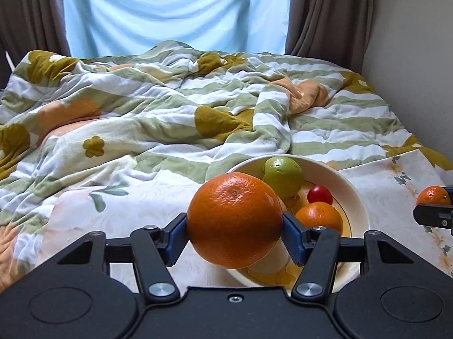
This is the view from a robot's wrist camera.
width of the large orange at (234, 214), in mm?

48 millimeters or so.

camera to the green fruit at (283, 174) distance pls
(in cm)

Close to 29.1 centimeters.

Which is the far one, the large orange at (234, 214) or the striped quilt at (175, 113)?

The striped quilt is deeper.

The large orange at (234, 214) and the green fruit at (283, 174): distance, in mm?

Close to 185 millimeters.

